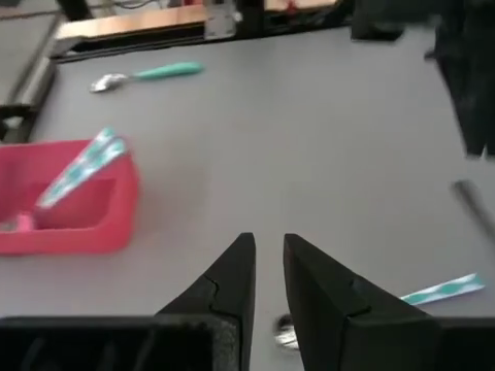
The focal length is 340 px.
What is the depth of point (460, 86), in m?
0.219
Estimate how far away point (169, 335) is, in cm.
3.5
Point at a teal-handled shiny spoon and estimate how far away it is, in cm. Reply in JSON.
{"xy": [110, 80], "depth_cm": 56.5}
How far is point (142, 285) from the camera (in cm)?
35.4
